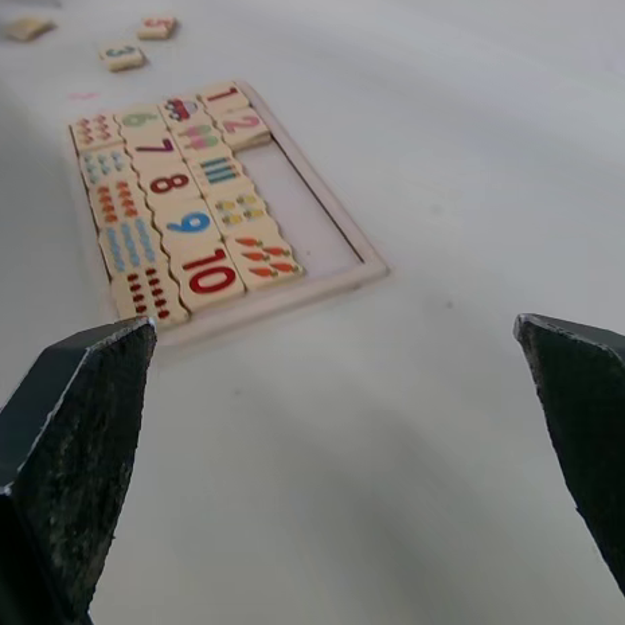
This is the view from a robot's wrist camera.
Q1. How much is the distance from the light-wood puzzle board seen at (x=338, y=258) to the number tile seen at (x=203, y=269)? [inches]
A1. around 2.5 in

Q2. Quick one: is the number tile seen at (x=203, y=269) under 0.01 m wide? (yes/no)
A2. no

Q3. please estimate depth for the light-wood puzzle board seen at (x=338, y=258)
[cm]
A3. around 24.7 cm

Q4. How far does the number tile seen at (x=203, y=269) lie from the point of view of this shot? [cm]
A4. around 24.3 cm

